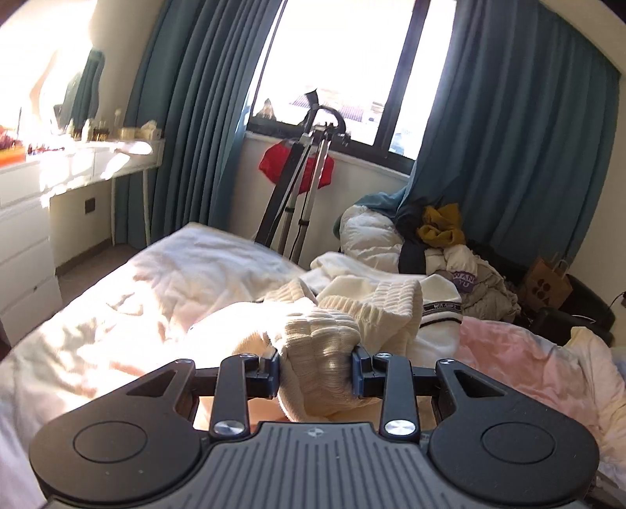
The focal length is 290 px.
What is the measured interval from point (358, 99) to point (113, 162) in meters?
1.36

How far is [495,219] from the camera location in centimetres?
144.8

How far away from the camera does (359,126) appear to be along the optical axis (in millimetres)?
1546

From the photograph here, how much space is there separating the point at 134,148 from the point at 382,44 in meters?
1.49

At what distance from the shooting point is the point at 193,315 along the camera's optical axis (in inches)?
15.66

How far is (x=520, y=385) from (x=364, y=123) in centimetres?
154.5

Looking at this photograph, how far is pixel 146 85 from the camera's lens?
50.97 inches

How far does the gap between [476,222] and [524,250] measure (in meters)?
0.41

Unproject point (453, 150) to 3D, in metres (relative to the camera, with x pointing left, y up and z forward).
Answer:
(-0.703, 0.614, 1.290)

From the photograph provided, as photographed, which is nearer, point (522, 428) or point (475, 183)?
point (522, 428)

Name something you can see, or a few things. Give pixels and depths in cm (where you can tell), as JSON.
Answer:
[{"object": "folded black stand", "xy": [281, 194], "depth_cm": 87.8}, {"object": "white dresser", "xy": [31, 219]}]

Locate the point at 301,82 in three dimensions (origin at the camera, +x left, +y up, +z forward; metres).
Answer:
(0.087, 1.104, 1.453)

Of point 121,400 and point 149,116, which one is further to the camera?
point 149,116

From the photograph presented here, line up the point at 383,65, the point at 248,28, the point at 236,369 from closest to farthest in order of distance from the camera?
the point at 236,369 → the point at 248,28 → the point at 383,65

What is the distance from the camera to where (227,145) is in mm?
1422

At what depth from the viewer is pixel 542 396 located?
16.50 inches

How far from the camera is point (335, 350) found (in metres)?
0.12

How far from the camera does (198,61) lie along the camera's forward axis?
1.25 metres
